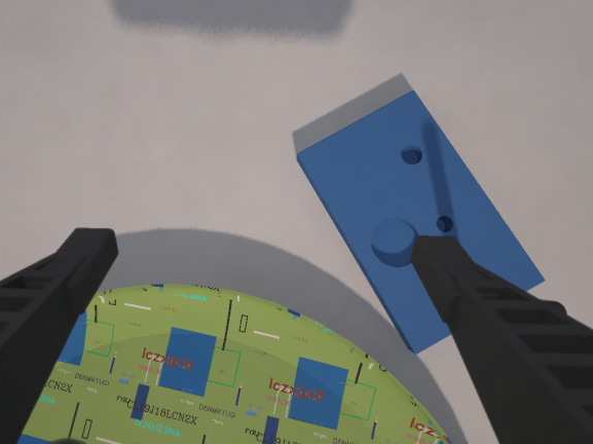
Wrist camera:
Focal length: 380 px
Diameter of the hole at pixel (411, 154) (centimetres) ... 1.0
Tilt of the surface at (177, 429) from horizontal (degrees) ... 0
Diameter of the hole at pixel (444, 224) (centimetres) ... 0.7
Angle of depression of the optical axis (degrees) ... 83
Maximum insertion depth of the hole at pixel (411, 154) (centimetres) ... 0.7
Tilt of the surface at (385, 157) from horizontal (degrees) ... 0
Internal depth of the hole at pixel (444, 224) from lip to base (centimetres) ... 0.9
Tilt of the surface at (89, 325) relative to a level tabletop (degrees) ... 25
